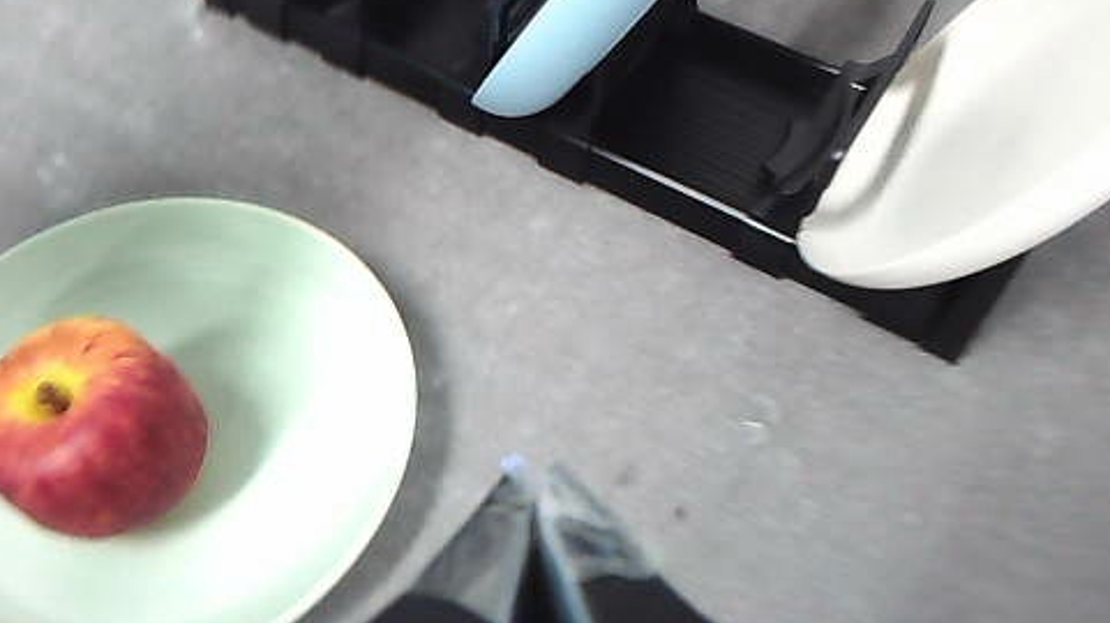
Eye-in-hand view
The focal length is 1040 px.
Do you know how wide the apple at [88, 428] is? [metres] To grasp the apple at [88, 428], the gripper must open about 0.073 metres.
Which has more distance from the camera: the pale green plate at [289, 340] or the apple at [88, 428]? Depth comparison of the apple at [88, 428] and the pale green plate at [289, 340]: the farther is the pale green plate.
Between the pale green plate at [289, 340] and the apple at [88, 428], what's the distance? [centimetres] The apple at [88, 428] lies at a distance from the pale green plate at [289, 340] of about 11.0 centimetres.
